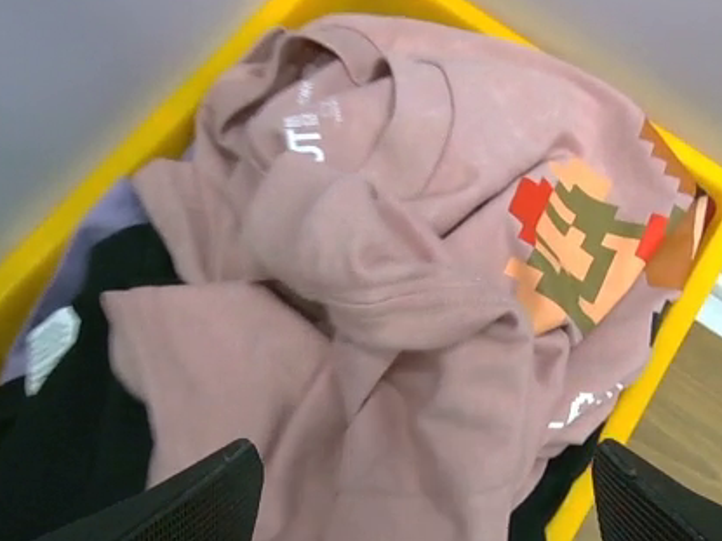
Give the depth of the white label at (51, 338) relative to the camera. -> 23.6cm.
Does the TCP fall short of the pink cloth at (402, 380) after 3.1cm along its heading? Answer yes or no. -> Yes.
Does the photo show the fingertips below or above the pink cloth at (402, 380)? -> Below.
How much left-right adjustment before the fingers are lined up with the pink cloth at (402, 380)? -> Left 0.8cm.
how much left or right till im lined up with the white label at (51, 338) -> Left 13.3cm.
